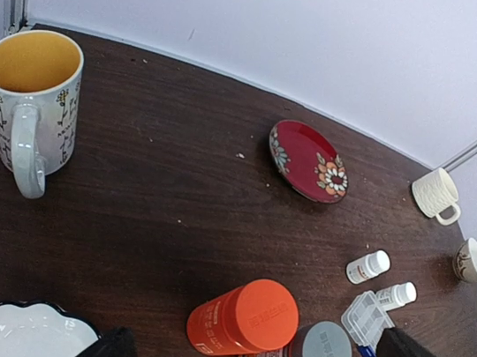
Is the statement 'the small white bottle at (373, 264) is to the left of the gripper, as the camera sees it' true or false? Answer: false
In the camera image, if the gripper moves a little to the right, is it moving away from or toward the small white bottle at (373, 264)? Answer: toward
